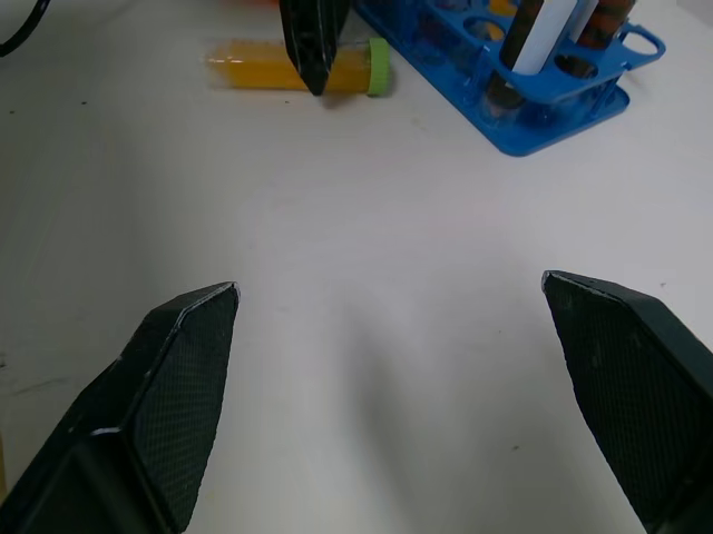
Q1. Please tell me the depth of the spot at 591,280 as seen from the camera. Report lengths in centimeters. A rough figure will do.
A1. Around 9 centimeters

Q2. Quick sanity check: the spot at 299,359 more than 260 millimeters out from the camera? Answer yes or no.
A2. No

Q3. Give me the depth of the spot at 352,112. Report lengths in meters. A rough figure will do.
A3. Around 0.28 meters

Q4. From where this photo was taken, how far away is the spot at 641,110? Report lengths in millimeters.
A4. Around 332 millimeters

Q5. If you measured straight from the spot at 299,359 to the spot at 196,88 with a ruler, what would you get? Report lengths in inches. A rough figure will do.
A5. Around 7 inches

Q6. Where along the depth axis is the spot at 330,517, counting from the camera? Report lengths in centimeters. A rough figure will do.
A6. Around 16 centimeters

